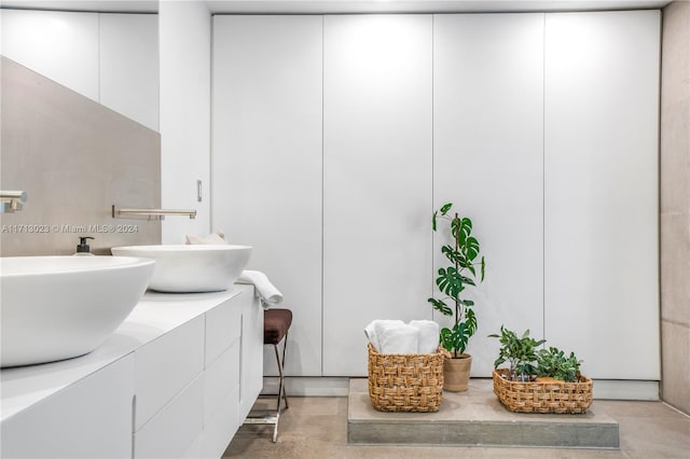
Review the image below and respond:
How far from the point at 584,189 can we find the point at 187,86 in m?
2.32

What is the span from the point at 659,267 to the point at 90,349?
9.73 feet

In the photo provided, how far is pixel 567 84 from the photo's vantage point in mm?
2699

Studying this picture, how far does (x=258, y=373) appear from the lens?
6.81 ft

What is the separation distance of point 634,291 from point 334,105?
2.09 m

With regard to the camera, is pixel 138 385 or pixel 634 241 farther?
pixel 634 241

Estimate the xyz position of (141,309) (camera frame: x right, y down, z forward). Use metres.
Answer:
(-0.57, 0.22, 1.27)

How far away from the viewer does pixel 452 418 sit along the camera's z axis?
2.12 metres

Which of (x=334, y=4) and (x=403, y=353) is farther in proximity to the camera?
(x=334, y=4)

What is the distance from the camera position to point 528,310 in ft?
8.86

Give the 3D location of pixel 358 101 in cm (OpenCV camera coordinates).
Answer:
(8, -77, 274)

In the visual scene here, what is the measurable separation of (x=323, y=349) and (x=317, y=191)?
0.95m

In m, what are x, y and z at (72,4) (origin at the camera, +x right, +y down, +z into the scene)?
(-0.81, -0.67, 1.34)

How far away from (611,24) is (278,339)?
2636 mm

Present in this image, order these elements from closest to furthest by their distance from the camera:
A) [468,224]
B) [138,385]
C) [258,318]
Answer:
[138,385] → [258,318] → [468,224]

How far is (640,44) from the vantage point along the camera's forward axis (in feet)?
8.79

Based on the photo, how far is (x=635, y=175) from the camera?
267 centimetres

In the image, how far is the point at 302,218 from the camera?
274 centimetres

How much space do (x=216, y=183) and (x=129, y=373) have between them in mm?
2013

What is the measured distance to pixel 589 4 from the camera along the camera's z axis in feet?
8.69

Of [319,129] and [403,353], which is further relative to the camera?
[319,129]

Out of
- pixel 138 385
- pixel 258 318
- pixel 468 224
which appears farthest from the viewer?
pixel 468 224

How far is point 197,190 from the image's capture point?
100 inches
